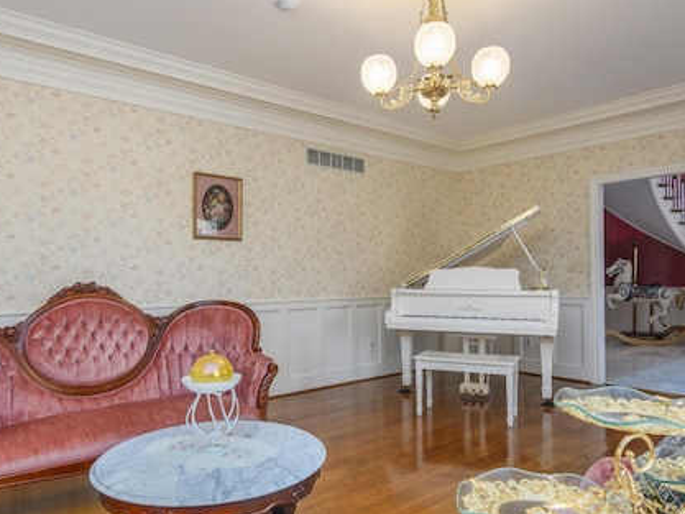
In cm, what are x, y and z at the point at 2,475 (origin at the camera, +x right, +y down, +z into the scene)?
(-159, 102, 228)

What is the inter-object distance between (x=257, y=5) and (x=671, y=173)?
13.7 feet

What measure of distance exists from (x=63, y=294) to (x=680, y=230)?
8210 mm

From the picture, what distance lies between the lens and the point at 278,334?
15.9 ft

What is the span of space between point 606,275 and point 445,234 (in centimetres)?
434

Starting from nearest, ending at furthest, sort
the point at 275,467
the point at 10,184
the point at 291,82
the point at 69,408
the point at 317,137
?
the point at 275,467 → the point at 69,408 → the point at 10,184 → the point at 291,82 → the point at 317,137

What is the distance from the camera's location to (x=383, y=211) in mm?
5851

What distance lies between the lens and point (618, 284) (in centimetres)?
887

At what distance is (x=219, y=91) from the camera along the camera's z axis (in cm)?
433

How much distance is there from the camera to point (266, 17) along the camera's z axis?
3.31 meters

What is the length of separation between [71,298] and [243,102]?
7.76 ft

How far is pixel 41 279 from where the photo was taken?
361cm

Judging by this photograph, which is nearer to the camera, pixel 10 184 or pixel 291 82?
pixel 10 184

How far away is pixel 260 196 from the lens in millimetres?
4804

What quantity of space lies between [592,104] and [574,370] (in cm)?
283

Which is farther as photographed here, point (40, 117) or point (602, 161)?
point (602, 161)

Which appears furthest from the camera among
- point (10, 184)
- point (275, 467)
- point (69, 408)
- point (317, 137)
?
point (317, 137)

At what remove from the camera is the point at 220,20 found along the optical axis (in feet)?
11.0

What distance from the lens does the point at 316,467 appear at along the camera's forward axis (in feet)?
6.11

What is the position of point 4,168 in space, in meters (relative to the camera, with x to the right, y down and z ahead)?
(-2.38, -0.62, 3.47)

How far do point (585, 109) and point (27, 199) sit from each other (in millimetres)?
5119

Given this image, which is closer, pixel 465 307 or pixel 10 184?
pixel 10 184

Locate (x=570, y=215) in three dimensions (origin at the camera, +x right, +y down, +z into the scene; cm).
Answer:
(256, -46, 551)
